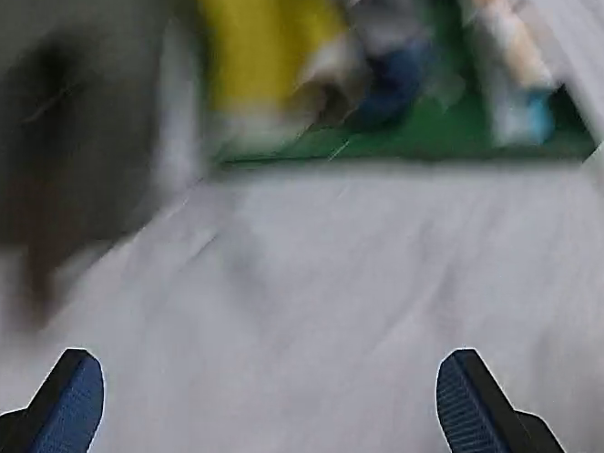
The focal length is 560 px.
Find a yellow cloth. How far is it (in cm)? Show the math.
Location: (269, 21)
Opposite edges: (209, 35), (339, 13)
Apparent size = sqrt((339 - 209)^2 + (35 - 13)^2) = 132 px
Actual size ≈ 9.1 cm
Distance from the camera = focal length * actual size / apparent size = 560 * 9.1 / 132 = 38.6 cm
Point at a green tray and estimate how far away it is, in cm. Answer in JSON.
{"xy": [435, 132], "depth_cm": 37.0}
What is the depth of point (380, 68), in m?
0.352
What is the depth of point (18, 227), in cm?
28.8
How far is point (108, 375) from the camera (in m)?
0.259
